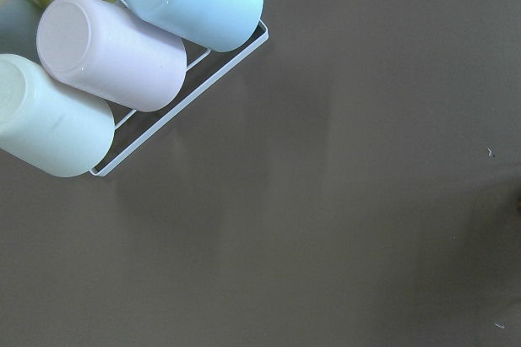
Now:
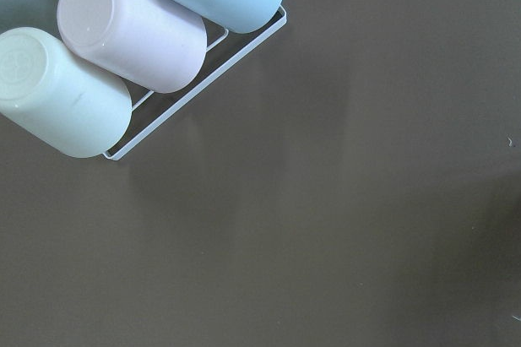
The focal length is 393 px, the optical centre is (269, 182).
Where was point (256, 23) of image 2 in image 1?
[236, 41]
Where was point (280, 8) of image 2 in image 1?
[261, 24]
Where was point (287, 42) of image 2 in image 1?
[269, 57]
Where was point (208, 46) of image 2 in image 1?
[189, 65]
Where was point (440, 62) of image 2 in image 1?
[419, 74]
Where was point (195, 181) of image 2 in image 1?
[181, 196]
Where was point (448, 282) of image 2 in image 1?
[431, 291]
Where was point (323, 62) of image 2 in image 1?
[305, 77]
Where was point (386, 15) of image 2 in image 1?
[366, 29]
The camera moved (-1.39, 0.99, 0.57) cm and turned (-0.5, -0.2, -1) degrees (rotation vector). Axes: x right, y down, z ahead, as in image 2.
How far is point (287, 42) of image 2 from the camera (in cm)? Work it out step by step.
Same point in image 1: (269, 57)
Lens distortion: small
Corrected for the turn = (269, 57) rotated by (0.5, 0.2, 1) degrees = (273, 53)
Shift in x = 273 - 287 = -14 px
Pixels from centre = 273 - 269 = 4 px
Depth = (focal length * move right - pixels from centre * move ahead) / shift = (393 * (-1.39) - 4 * 0.57) / (-14) = (-546.27 - 2.28) / (-14) = -548.55 / (-14) = 39.2 cm
